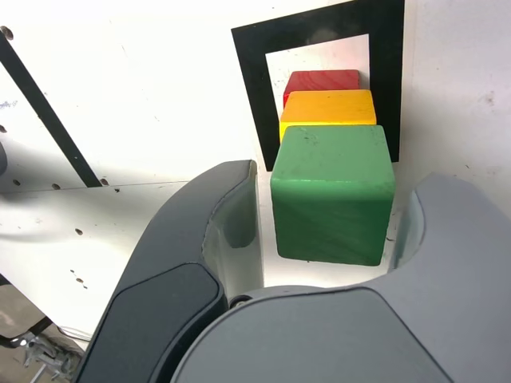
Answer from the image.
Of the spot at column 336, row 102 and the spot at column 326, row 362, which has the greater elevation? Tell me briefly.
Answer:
The spot at column 326, row 362 is higher.
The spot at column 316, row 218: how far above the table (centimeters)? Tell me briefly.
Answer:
Its height is 12.4 centimeters.
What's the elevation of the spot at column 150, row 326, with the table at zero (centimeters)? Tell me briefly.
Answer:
Its height is 17.7 centimeters.
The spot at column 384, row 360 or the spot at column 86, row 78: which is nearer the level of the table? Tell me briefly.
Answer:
It's the spot at column 86, row 78.
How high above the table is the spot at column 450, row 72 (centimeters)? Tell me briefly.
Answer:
It's 0.0 centimeters up.
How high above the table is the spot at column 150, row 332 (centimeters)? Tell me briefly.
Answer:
It's 17.8 centimeters up.
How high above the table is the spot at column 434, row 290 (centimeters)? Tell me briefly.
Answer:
It's 16.2 centimeters up.
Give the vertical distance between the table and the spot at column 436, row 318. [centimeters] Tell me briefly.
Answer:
It's 16.8 centimeters up.
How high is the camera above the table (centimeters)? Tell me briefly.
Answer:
It's 20.3 centimeters up.
